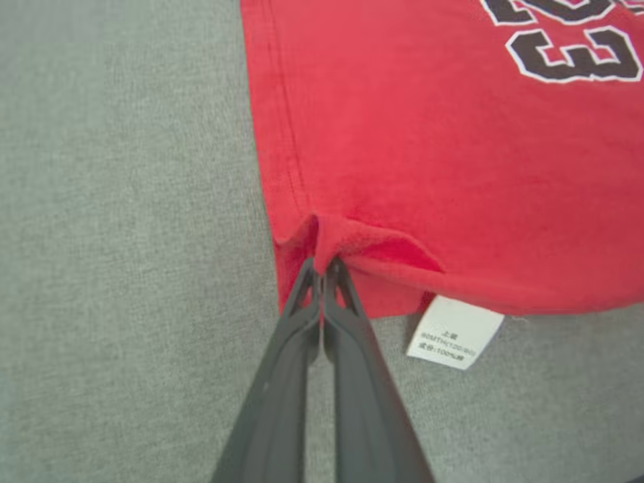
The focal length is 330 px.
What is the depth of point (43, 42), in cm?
19.0
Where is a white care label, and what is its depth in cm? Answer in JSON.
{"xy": [454, 332], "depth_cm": 12.5}
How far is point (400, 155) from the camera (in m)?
0.154
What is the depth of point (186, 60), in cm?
17.6
